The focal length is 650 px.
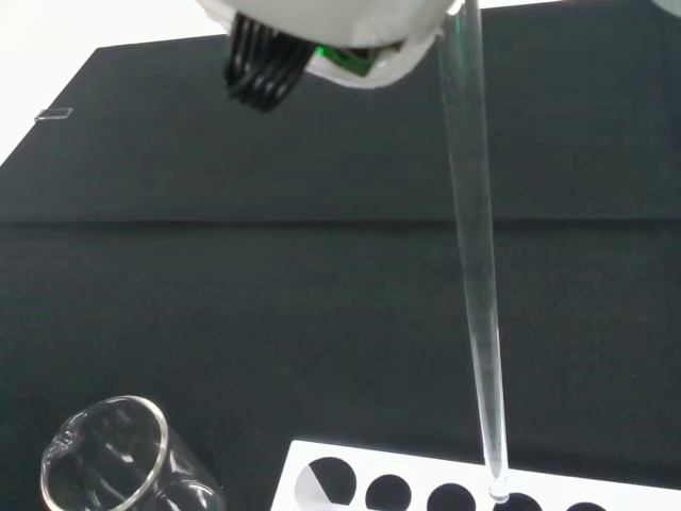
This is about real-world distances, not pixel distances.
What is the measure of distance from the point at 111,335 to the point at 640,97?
0.505 meters

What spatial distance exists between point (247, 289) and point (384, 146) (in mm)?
199

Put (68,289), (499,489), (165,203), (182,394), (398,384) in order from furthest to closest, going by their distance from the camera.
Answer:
(165,203)
(68,289)
(182,394)
(398,384)
(499,489)

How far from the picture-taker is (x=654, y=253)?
473mm

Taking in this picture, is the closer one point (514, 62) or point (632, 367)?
point (632, 367)

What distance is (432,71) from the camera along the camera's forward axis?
2.276ft

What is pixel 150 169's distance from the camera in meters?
0.679

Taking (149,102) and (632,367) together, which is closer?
(632,367)

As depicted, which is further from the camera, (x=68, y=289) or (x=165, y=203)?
(x=165, y=203)

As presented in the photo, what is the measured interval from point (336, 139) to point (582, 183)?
23.8 cm

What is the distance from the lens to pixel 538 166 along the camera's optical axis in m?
0.558

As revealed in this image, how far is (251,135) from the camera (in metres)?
0.682

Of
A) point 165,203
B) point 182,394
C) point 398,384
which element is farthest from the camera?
point 165,203

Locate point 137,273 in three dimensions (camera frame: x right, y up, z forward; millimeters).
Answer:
(-181, -15, 576)

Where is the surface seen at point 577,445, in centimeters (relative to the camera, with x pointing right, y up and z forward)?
(14.0, -11.3, 39.2)

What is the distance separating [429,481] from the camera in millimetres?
299

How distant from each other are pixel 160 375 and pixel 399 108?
0.352 metres

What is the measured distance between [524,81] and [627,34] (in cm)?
12.0

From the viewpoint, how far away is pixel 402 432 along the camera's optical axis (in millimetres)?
421

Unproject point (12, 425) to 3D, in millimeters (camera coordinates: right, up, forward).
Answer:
(-248, -126, 491)

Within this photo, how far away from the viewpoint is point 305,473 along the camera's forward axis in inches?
13.02

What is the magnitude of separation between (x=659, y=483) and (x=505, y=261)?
0.187 m

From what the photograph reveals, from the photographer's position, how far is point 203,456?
44.0 cm
